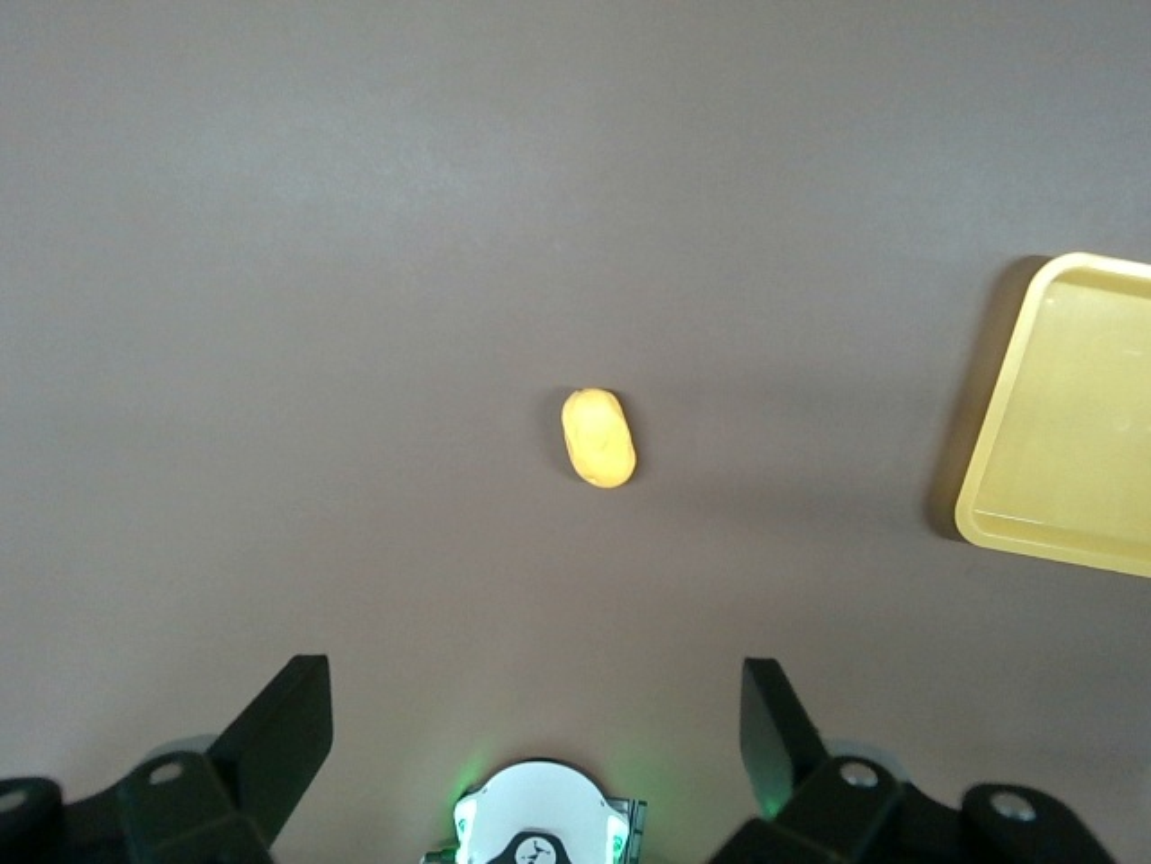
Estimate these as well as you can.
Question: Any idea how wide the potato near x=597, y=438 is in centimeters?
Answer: 5.4 cm

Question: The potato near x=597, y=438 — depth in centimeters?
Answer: 57.5 cm

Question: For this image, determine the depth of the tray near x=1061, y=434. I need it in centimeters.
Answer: 61.3 cm

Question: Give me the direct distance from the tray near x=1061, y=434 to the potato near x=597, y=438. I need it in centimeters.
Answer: 41.5 cm

